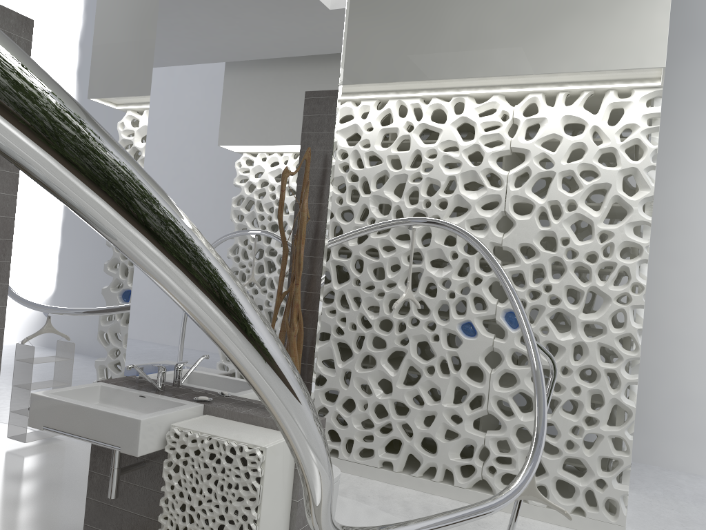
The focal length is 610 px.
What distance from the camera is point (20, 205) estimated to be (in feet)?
33.8

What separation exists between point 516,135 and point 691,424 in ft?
11.7

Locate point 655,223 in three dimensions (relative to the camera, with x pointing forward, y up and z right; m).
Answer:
(6.21, 0.42, 3.07)

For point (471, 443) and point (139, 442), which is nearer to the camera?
point (139, 442)

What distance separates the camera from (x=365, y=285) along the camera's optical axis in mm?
5086

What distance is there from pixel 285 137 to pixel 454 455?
2992 millimetres

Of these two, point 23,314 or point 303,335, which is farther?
point 23,314

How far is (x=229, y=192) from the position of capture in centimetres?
293

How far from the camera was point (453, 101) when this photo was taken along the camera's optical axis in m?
4.83

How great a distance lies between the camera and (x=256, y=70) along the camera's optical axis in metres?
2.90

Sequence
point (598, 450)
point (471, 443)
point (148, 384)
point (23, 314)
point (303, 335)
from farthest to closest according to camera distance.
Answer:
point (23, 314) → point (471, 443) → point (598, 450) → point (148, 384) → point (303, 335)

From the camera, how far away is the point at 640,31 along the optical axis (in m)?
3.90

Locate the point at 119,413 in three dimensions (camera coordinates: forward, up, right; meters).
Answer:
(2.50, -0.60, -0.95)

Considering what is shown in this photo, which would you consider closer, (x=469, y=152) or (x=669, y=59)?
(x=469, y=152)

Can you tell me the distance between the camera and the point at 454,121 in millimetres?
4814

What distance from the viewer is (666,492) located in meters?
5.31

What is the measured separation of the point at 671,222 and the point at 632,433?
9.03 ft

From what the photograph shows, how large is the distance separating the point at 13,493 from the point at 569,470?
4.30 meters

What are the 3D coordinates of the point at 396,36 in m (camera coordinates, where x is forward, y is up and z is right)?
(4.62, 1.72, 0.33)

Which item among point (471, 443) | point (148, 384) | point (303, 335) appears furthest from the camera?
point (471, 443)

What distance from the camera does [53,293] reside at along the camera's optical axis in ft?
32.4

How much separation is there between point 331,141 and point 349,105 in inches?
103

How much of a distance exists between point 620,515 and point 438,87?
3367 millimetres
